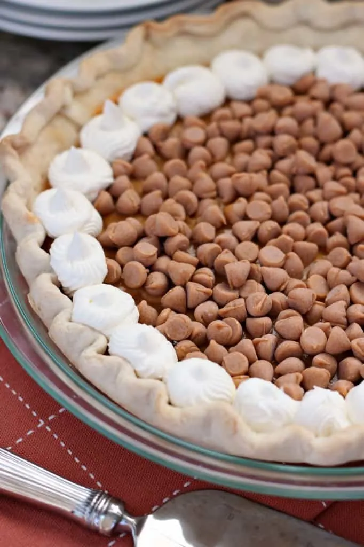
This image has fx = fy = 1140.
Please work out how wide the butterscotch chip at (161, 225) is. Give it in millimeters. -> I'd put it at 12 mm.
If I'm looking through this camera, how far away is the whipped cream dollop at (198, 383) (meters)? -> The depth is 0.358 m.
